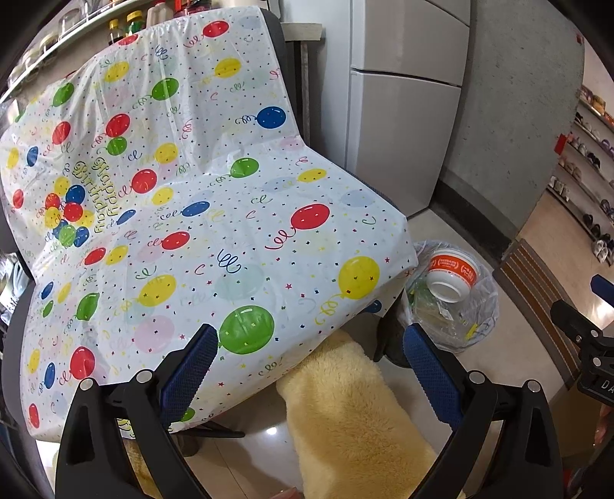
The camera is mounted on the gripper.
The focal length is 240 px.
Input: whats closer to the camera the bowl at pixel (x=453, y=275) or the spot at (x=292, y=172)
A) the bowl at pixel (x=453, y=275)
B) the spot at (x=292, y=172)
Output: B
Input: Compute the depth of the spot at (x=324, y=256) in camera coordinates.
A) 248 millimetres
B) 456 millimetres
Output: A
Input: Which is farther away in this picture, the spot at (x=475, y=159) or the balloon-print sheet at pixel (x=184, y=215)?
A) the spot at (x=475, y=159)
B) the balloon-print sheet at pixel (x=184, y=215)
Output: A
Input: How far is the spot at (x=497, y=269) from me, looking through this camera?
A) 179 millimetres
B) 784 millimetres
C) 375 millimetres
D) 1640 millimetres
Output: B
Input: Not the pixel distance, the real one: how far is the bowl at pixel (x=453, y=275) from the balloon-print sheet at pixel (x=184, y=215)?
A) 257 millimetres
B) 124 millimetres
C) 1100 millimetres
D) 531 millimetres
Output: D
